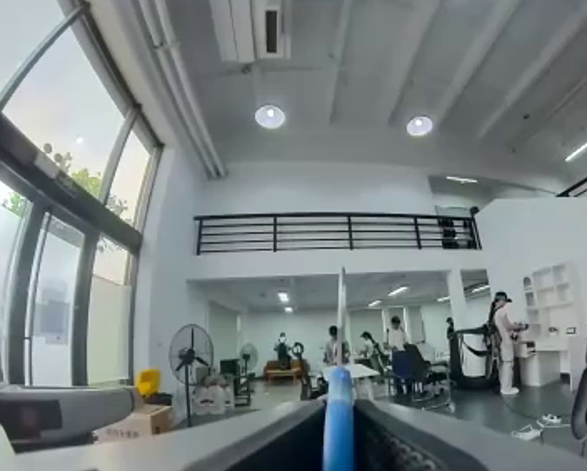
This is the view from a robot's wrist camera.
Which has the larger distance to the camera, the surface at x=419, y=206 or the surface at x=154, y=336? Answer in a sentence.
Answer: Looking at the surface at x=419, y=206 and the surface at x=154, y=336, the one further back is the surface at x=419, y=206.
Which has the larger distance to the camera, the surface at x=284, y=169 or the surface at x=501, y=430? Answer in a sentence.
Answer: Looking at the surface at x=284, y=169 and the surface at x=501, y=430, the one further back is the surface at x=284, y=169.
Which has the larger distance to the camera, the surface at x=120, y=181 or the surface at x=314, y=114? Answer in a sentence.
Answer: Looking at the surface at x=120, y=181 and the surface at x=314, y=114, the one further back is the surface at x=314, y=114.
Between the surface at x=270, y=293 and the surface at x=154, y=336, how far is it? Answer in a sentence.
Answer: The surface at x=270, y=293 lies at a distance from the surface at x=154, y=336 of about 3.10 meters.
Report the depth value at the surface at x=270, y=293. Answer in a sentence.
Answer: The photo places the surface at x=270, y=293 at a depth of 5.94 meters.
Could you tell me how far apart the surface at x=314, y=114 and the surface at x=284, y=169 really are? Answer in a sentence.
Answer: The surface at x=314, y=114 and the surface at x=284, y=169 are 1.43 meters apart.
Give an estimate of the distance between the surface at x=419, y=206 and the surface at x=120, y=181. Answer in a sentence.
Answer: Between the surface at x=419, y=206 and the surface at x=120, y=181, the distance is 5.41 meters.
